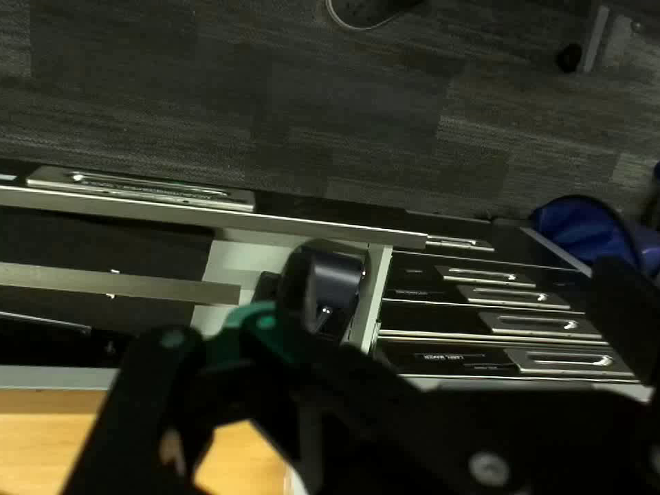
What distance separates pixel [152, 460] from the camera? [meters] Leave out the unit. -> 0.078
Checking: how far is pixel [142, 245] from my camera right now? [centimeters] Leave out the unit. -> 55.3
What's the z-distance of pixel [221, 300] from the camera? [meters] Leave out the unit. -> 0.578
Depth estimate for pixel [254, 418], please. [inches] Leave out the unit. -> 4.6
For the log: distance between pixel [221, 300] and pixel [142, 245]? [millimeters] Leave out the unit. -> 102
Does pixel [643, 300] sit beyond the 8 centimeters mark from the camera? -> yes
